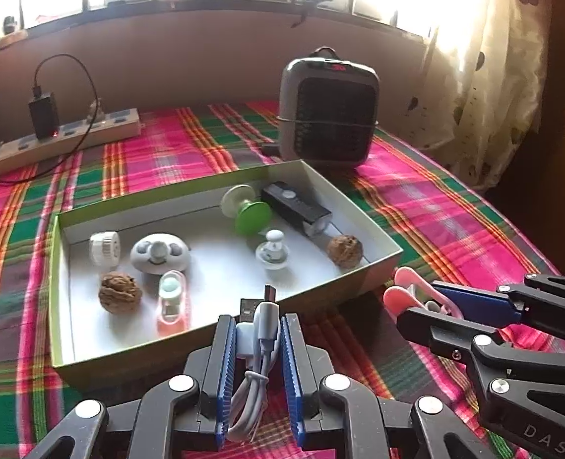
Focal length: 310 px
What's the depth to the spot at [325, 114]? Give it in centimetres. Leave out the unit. 32.2
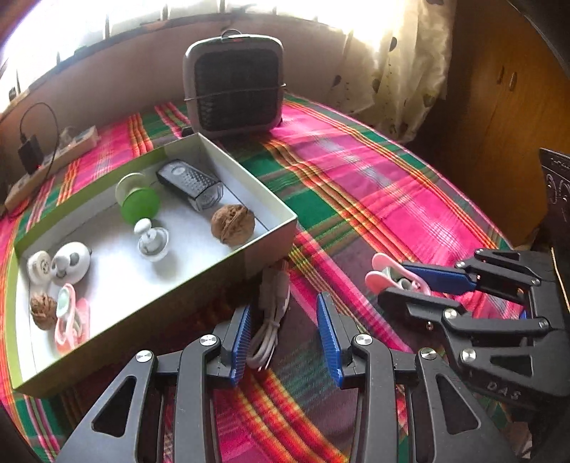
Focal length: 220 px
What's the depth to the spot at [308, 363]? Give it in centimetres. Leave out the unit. 10.7
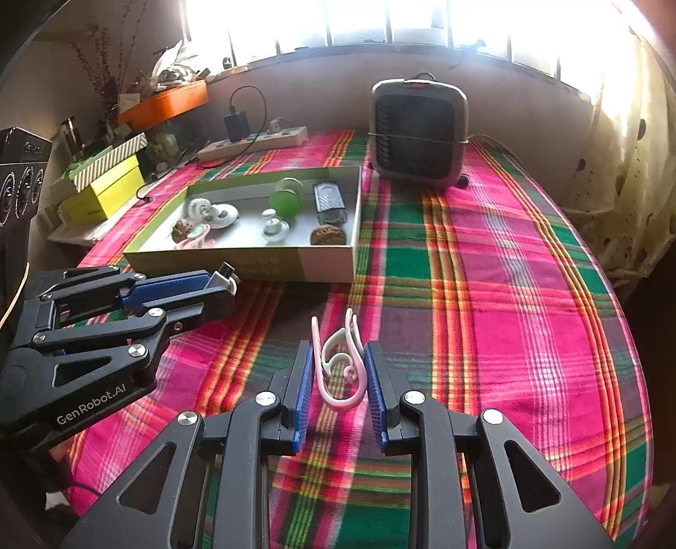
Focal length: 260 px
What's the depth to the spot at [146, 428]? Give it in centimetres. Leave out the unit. 12.1
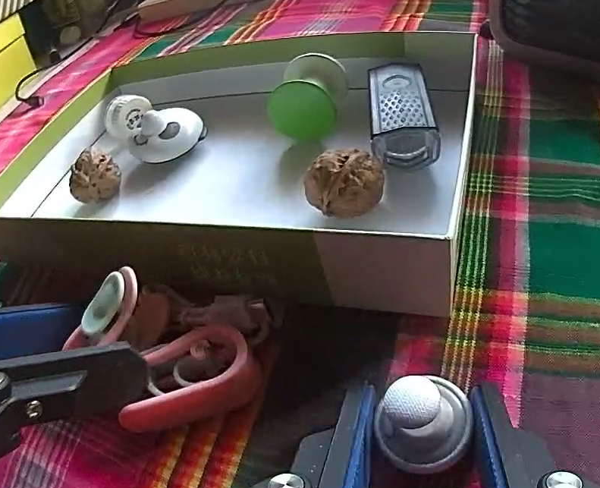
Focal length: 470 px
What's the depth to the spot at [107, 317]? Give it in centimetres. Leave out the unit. 13.9
